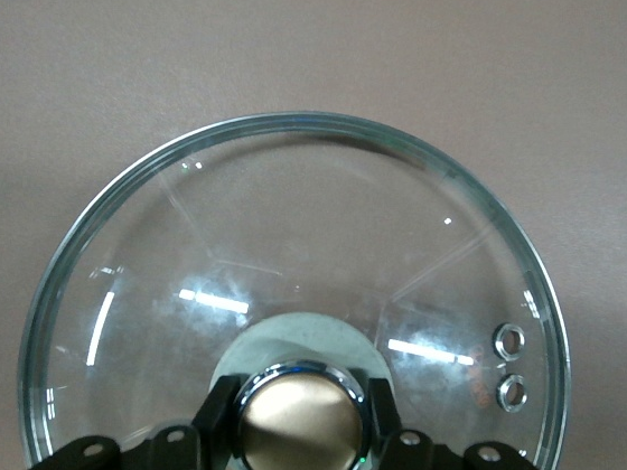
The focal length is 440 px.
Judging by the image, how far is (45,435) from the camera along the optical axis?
0.619 ft

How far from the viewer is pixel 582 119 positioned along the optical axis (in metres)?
0.214

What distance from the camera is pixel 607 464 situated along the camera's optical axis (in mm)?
216

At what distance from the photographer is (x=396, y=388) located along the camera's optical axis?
20.9cm

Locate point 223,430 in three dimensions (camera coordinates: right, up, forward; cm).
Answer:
(-2.8, -6.1, 13.5)

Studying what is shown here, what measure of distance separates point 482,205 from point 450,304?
0.166ft

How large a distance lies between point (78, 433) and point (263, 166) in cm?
16.0

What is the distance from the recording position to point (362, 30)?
21.8cm

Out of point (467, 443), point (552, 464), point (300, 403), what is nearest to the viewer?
point (300, 403)

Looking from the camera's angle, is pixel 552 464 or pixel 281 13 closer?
pixel 552 464

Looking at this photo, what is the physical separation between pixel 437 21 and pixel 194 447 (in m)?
0.213

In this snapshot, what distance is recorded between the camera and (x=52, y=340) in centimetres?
21.1

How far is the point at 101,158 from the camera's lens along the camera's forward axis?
0.739 feet

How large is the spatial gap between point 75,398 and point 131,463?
0.126 meters

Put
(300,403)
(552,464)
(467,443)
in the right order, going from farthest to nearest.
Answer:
(467,443) > (552,464) > (300,403)

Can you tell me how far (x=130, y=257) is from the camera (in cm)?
21.5

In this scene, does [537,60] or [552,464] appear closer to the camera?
[552,464]

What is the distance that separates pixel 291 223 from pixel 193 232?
0.048 meters

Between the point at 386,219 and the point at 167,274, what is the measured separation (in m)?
0.111

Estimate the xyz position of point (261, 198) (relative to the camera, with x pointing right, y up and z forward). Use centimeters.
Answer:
(-2.5, 1.7, 21.2)

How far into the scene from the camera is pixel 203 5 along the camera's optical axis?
22.1cm

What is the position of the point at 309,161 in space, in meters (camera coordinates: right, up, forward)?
(-0.002, 0.035, 0.211)

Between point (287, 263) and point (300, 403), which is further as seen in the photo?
point (287, 263)
